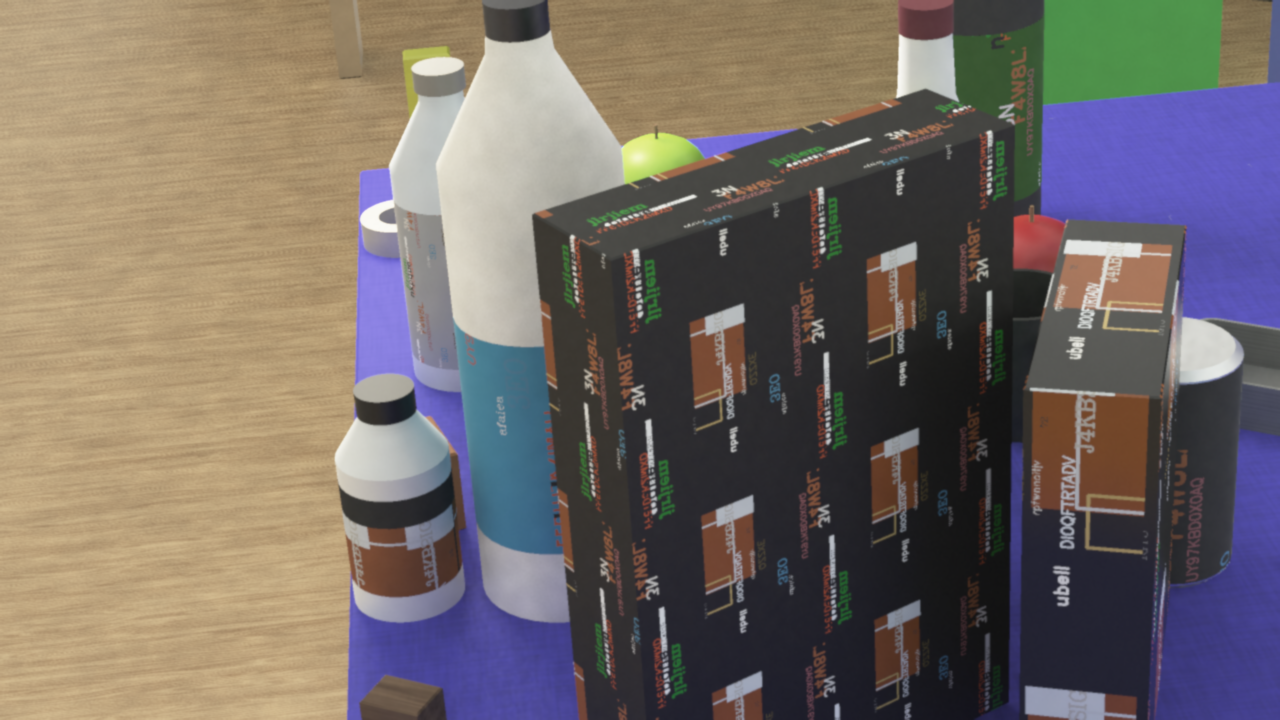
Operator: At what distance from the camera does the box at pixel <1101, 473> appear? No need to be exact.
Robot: Approx. 933 mm
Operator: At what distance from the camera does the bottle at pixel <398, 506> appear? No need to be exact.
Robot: Approx. 1142 mm
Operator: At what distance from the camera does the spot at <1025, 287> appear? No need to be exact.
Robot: Approx. 1318 mm
